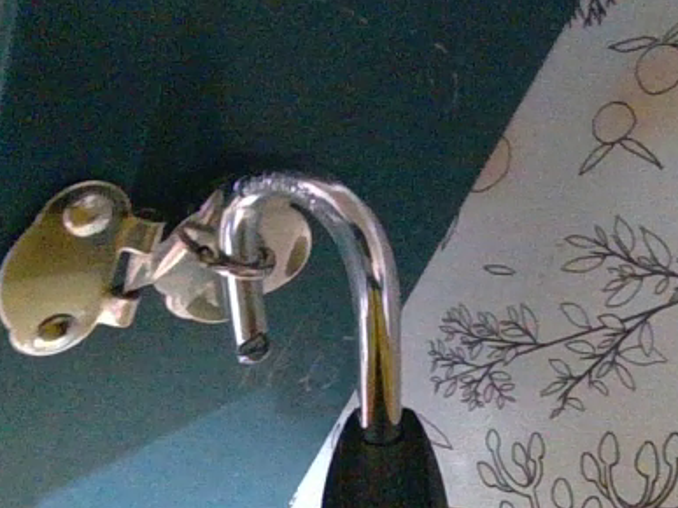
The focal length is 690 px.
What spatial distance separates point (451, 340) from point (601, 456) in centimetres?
3.1

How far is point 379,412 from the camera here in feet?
0.252

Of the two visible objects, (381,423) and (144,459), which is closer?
(381,423)

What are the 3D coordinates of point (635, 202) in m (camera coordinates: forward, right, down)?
(0.093, 0.041, -0.007)

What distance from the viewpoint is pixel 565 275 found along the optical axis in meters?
0.101

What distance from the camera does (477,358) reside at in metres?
0.113

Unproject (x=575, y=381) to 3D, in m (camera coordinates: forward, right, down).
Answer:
(0.099, 0.035, 0.019)

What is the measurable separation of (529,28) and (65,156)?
6.4 cm

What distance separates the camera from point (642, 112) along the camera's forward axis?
0.303 feet

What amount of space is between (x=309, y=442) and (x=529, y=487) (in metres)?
0.042

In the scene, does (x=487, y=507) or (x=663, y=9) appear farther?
(x=487, y=507)

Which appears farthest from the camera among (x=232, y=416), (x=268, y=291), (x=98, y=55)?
(x=232, y=416)

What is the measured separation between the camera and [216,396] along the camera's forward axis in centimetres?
10.0

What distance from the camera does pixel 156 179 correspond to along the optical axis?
7.0cm

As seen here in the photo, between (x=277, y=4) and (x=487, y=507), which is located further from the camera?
(x=487, y=507)

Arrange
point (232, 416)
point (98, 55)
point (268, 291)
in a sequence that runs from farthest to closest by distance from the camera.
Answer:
point (232, 416) > point (268, 291) > point (98, 55)

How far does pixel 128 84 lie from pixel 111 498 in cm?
6.8

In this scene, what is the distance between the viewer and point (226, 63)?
2.62 inches

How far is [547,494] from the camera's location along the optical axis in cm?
10.3

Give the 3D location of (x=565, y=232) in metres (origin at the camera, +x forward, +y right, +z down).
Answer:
(0.101, 0.034, -0.003)

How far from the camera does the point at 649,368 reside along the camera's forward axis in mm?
91

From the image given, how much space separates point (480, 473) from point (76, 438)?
0.209 feet

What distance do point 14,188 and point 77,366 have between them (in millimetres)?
26
